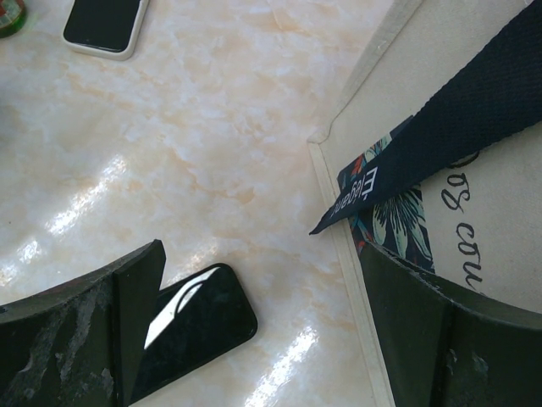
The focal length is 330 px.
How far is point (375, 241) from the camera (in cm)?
23.2
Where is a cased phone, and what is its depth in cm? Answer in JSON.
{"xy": [103, 21], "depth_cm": 35.4}
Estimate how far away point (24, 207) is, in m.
0.322
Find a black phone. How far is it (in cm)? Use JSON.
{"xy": [190, 326], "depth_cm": 29.7}
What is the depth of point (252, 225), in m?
0.329
